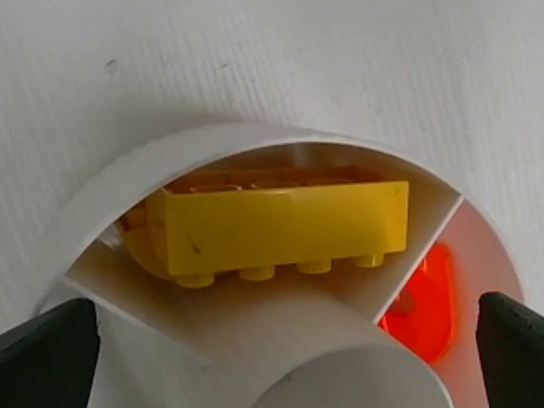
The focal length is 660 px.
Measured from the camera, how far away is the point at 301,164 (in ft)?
0.55

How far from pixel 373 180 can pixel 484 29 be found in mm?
141

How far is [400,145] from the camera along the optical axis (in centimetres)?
27.2

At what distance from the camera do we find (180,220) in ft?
0.50

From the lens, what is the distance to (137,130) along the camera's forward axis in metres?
0.24

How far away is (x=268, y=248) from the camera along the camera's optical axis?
0.532 feet

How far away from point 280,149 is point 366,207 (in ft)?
0.09

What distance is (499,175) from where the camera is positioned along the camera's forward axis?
0.29 metres

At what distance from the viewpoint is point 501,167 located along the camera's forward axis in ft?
0.95

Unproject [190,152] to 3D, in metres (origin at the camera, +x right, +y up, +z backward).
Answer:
(-0.021, 0.013, -0.174)

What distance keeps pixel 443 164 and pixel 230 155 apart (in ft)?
0.49

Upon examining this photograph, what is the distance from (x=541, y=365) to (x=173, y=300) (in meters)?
0.09

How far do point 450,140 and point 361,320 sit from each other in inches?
5.58

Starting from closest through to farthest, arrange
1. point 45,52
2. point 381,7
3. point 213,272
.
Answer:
point 213,272 → point 45,52 → point 381,7

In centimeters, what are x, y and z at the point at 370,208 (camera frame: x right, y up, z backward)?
(2.5, -0.1, -16.9)

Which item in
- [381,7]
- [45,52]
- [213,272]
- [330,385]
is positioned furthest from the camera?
[381,7]

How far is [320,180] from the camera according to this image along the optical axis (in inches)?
6.53

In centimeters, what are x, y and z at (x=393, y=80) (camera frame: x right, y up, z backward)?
(4.9, 5.0, -26.6)

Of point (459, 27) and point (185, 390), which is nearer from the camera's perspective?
point (185, 390)

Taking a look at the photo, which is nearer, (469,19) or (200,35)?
(200,35)

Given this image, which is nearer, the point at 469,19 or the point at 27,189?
the point at 27,189

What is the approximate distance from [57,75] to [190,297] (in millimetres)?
101

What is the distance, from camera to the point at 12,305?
0.766 ft
